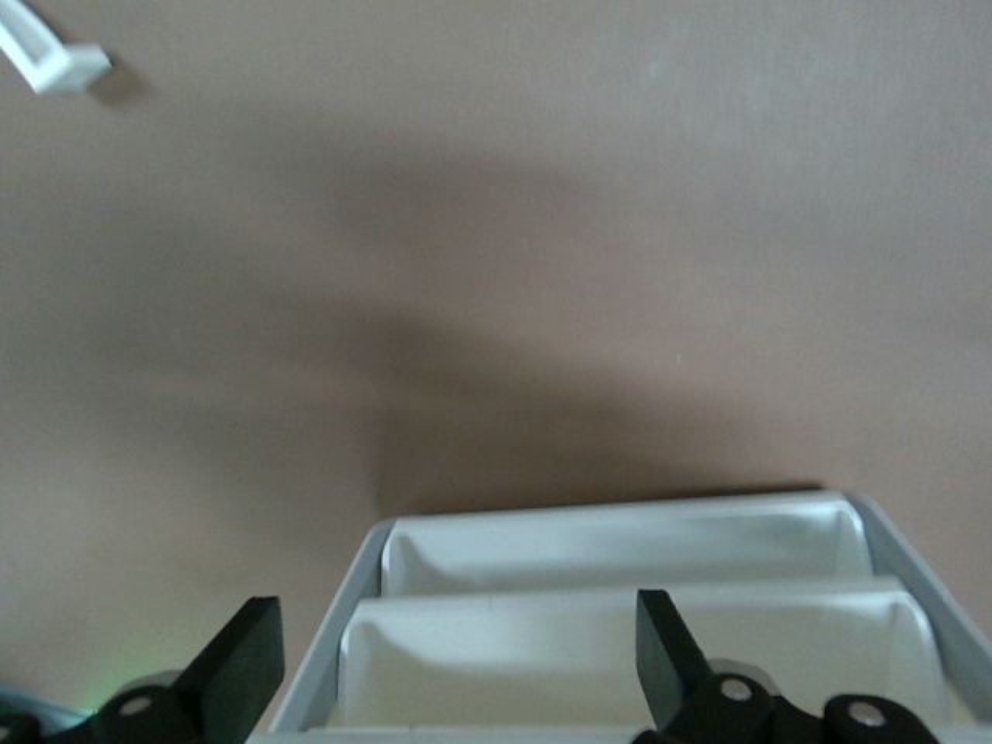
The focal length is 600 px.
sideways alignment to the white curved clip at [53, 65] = Left 18.3 cm.
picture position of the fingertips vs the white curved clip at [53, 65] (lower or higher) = Lower.
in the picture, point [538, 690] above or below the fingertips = Below.
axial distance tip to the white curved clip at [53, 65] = 11.1 cm.
